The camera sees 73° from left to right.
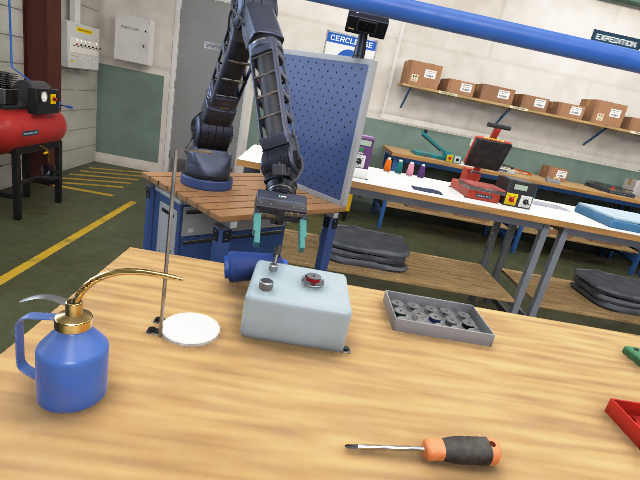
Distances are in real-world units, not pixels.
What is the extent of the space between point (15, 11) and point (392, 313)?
4116mm

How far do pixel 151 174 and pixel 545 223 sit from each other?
2.110 m

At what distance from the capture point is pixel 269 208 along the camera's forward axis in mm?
929

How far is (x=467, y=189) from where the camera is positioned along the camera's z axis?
257.5 cm

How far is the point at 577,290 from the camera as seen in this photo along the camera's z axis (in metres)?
3.045

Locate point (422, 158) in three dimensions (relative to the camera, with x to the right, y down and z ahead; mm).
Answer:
(1070, -850, 4490)

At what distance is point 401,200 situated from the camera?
2.464 metres

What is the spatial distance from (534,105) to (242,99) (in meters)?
3.251

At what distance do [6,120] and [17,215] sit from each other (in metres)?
0.672

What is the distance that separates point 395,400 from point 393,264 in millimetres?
2145

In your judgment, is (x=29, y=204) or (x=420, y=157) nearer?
(x=29, y=204)

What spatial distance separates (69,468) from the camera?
1.455 feet

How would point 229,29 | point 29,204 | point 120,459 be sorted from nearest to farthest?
point 120,459 < point 229,29 < point 29,204

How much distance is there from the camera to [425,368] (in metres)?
0.747

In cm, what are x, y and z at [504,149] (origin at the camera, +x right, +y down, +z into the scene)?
(110.4, -54.1, 257.4)

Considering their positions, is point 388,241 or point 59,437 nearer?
point 59,437

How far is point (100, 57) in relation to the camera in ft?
15.772

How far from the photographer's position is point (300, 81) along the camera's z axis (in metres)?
1.885

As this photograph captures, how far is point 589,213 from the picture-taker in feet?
9.020

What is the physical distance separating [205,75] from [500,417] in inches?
197.52

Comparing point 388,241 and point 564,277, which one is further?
point 564,277

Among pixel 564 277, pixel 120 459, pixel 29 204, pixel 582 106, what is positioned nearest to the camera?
pixel 120 459

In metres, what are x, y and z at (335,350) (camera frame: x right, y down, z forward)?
(0.026, 0.188, 0.733)
